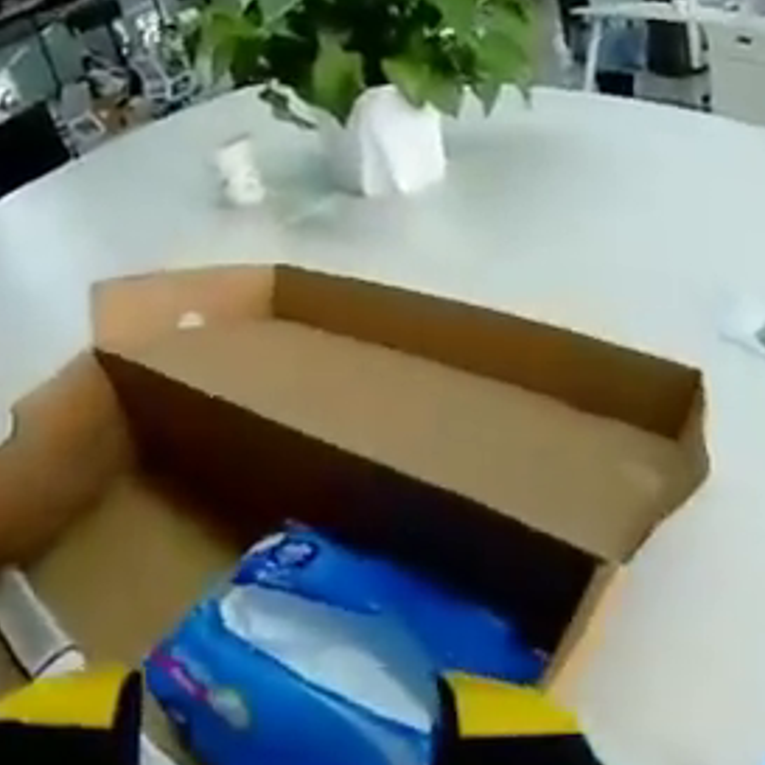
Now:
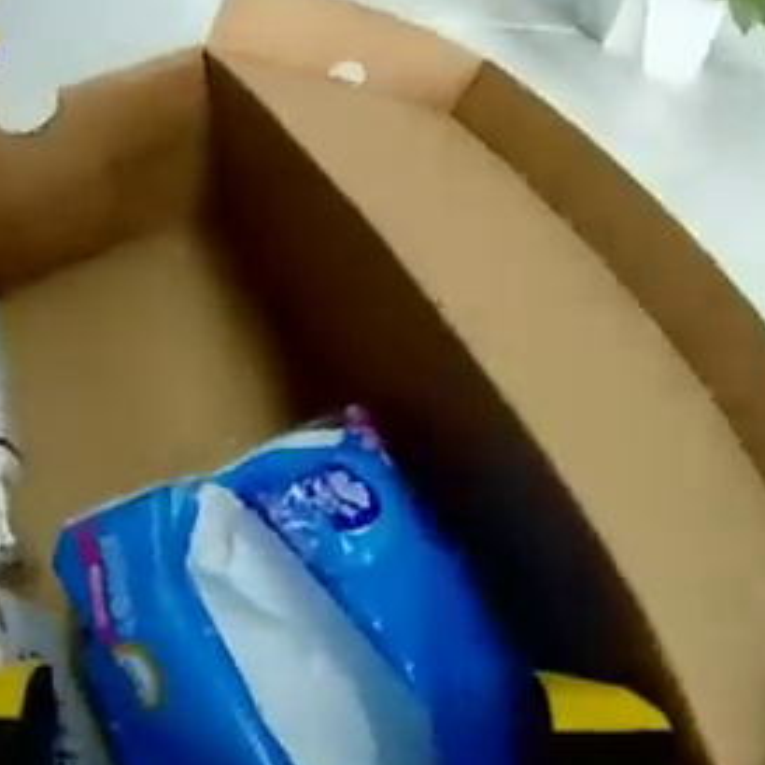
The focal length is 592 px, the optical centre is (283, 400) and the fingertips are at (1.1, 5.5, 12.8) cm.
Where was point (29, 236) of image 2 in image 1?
[27, 518]
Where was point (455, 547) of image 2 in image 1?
[382, 555]
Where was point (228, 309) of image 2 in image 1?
[183, 513]
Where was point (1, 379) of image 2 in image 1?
[53, 614]
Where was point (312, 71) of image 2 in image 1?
[169, 331]
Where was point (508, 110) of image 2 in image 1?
[312, 293]
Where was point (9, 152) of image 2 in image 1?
out of view
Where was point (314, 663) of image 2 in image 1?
[332, 650]
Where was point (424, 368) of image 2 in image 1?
[328, 477]
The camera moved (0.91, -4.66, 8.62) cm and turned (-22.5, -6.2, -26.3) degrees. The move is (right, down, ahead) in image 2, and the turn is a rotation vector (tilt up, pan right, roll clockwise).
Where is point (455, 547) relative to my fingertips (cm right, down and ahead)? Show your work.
Match in image 1: (382, 555)
Lens distortion: small
With the camera's turn undone = (382, 555) rotated by (22.5, 6.2, 26.3) degrees = (417, 369)
Disparity in y = 369 − 547 = -178 px
Pixels from centre = 369 − 400 = -31 px
Depth = (focal length × move down − pixels from centre × move ahead) ÷ disparity = (592 × (-4.66) − (-31) × 8.62) ÷ (-178) = (-2758.72 − (-267.22)) ÷ (-178) = -2491.5 ÷ (-178) = 14.0 cm
Right of the camera ≈ 4.3 cm
Down from the camera ≈ 3.7 cm
From the fingertips = (right, down, depth) − fingertips = (4.3, 3.7, 14.0) − (1.1, 5.5, 12.8) = (3.2, -1.8, 1.2) cm
Between the fingers? no
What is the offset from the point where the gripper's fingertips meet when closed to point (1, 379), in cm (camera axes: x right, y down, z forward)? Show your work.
Match in image 1: (53, 614)
Lens distortion: too large to triangulate
Depth by eye ≈ 20.9 cm
Right of the camera ≈ -10.8 cm
Down from the camera ≈ -0.8 cm
From the fingertips = (right, down, depth) − fingertips = (-10.8, -0.8, 20.9) − (1.1, 5.5, 12.8) = (-11.9, -6.3, 8.1) cm
Between the fingers? no
